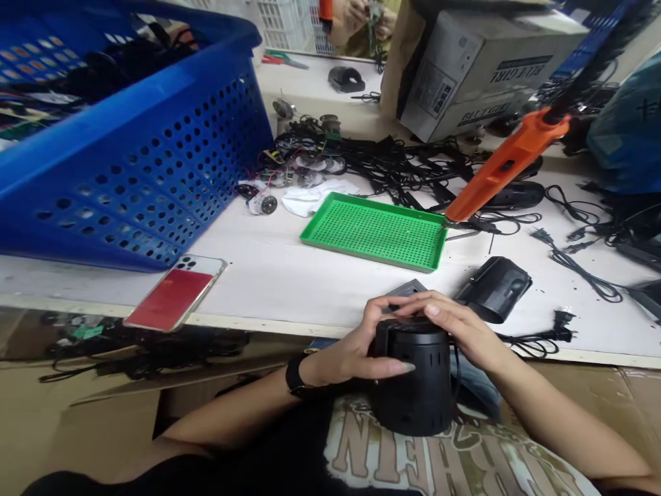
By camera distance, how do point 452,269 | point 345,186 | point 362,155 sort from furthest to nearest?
point 362,155
point 345,186
point 452,269

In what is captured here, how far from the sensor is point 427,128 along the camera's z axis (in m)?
0.505

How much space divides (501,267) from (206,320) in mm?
459

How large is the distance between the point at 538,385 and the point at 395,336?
168mm

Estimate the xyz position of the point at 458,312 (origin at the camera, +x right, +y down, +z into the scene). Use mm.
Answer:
(142, 95, 221)

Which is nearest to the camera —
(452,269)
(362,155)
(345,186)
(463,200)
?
(463,200)

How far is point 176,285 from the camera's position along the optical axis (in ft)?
1.336

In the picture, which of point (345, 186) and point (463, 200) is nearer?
point (463, 200)

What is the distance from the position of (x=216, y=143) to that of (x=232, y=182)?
92 mm

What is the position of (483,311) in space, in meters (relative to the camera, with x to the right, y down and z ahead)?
(0.214, 0.119, 0.272)

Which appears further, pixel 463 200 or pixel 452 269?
pixel 452 269

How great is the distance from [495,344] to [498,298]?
0.329ft

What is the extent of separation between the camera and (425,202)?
434mm

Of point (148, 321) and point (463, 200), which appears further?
point (148, 321)

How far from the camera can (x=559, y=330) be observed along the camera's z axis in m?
0.277

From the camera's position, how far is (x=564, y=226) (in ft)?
1.251

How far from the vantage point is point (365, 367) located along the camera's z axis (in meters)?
0.190

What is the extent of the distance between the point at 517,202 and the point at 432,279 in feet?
0.895

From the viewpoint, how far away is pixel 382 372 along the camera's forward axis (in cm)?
18.7

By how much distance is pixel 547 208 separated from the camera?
0.406 m

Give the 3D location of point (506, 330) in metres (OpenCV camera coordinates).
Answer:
(0.276, 0.173, 0.297)

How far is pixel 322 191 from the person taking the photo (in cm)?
46.9

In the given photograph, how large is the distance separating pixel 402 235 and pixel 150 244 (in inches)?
14.94
